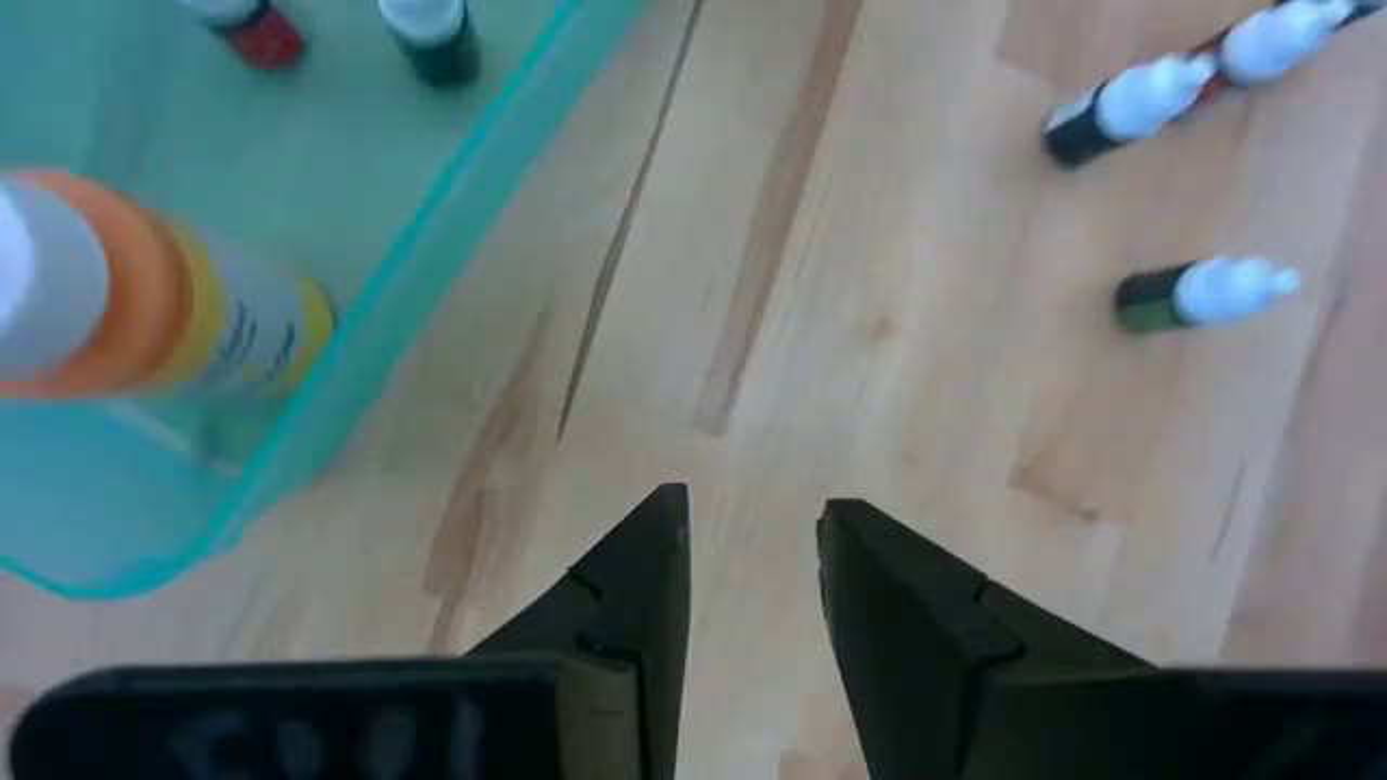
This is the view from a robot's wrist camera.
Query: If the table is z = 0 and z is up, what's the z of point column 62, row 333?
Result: About 3.5 in.
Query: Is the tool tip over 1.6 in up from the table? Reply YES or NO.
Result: YES.
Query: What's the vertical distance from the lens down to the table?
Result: About 7.7 in.
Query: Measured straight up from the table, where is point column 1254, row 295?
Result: About 1.6 in.
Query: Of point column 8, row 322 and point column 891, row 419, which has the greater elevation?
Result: Point column 8, row 322.
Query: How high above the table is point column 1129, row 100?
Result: About 1.3 in.
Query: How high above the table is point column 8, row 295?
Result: About 3.8 in.
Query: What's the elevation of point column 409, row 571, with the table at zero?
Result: About 0.0 in.
